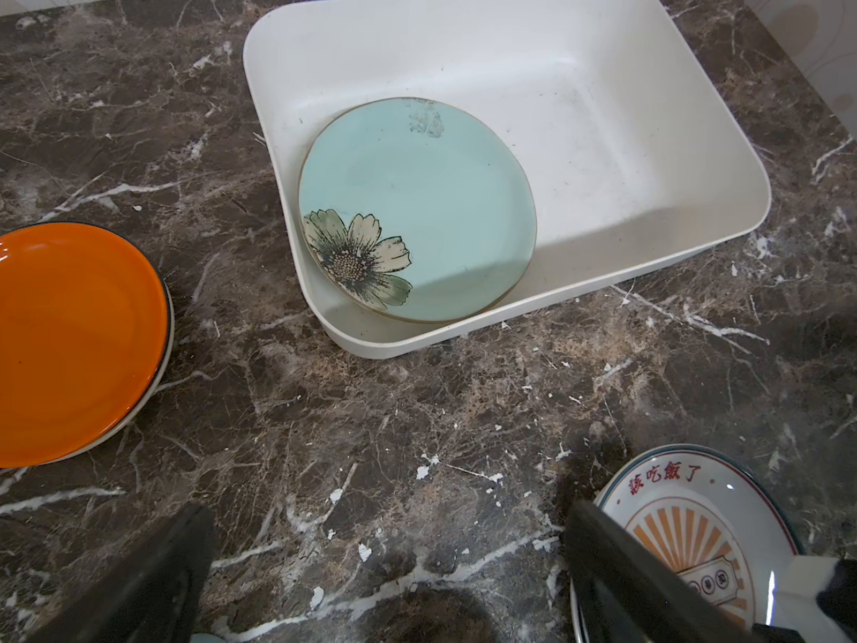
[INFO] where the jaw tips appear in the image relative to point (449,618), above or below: above
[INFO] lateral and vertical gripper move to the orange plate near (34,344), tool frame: left: 23.7 cm, then down: 3.5 cm
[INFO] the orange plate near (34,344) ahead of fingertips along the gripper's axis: 15.3 cm
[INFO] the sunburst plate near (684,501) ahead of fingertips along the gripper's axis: 11.8 cm
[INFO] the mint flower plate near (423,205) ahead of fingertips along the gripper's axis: 25.2 cm
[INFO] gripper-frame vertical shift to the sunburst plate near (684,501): down: 14.3 cm
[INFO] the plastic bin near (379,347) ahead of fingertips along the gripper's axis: 11.8 cm
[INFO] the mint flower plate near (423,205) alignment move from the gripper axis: right: 3.4 cm, then up: 3.3 cm
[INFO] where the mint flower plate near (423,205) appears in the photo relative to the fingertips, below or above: above
